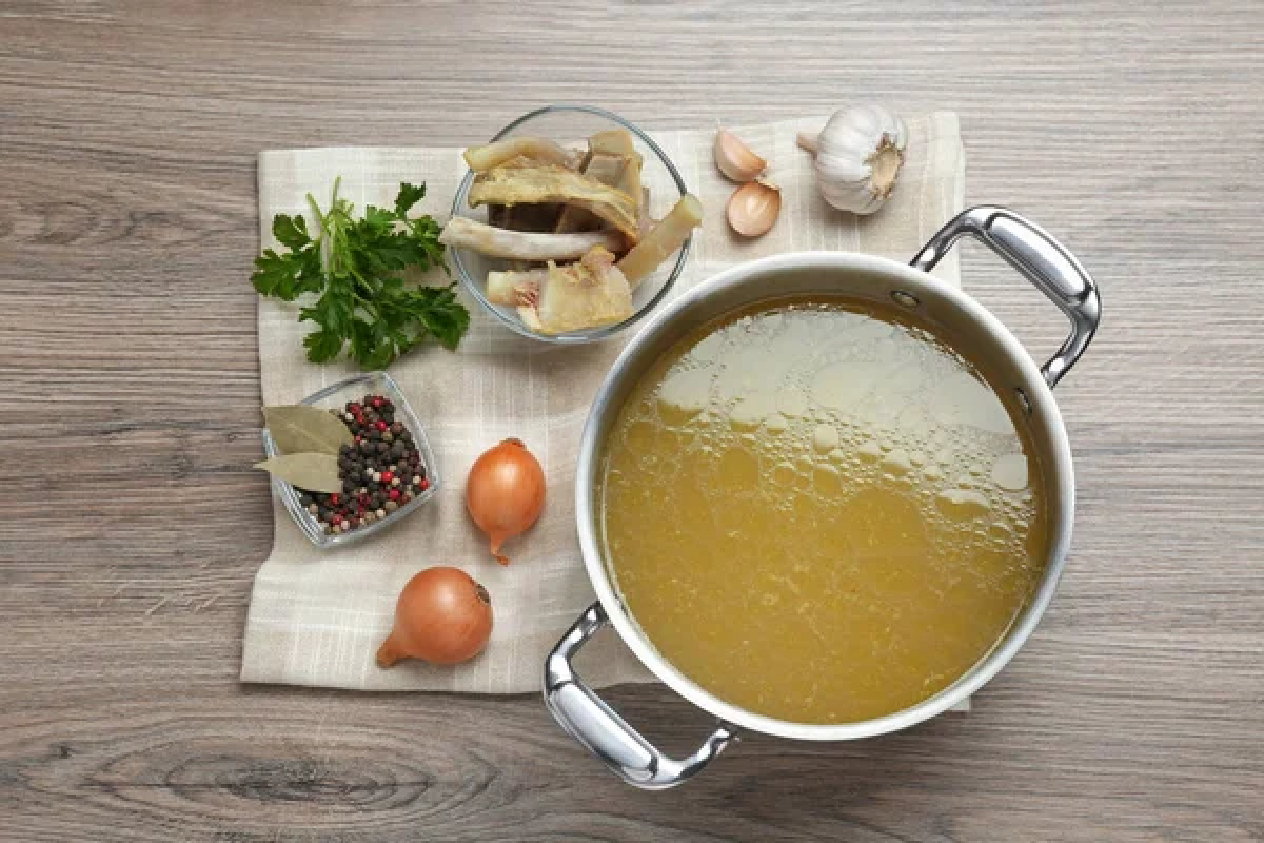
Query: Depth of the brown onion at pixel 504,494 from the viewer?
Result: 100.7 cm
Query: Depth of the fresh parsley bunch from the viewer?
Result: 102.8 cm
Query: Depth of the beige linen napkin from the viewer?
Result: 104.6 cm
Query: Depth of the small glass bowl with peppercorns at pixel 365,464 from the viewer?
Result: 103.5 cm
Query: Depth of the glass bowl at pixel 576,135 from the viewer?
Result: 105.5 cm
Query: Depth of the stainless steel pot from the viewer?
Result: 94.2 cm
